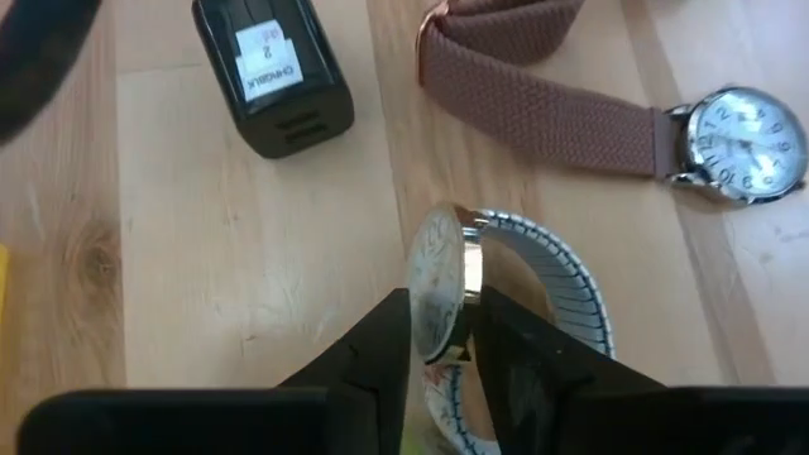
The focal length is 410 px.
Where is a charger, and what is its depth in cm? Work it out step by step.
Pixel: (271, 56)
Opposite edges: (220, 86), (328, 43)
Size in pixels = sqrt((328 - 220)**2 + (86 - 43)**2) = 116 px
Real size ~ 2.9 cm
Depth = focal length * real size / size in pixels = 410 * 2.9 / 116 = 10.2 cm
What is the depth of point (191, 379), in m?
0.120
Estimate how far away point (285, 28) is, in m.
0.104
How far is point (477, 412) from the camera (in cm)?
11.9
